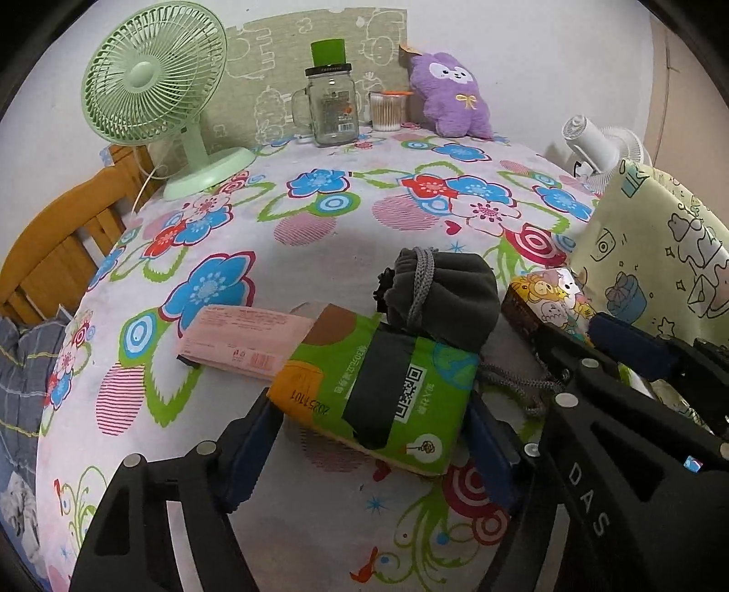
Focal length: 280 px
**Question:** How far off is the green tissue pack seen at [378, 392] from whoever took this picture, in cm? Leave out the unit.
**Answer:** 9.9

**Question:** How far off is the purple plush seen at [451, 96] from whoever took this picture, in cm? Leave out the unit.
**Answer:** 35.8

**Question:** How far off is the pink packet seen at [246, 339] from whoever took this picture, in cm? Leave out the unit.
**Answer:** 14.0

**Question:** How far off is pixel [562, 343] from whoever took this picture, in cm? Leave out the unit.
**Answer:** 9.9

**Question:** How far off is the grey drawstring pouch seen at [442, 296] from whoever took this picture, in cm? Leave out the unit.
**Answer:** 11.7

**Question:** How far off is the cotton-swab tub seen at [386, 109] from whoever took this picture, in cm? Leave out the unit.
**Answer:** 40.3

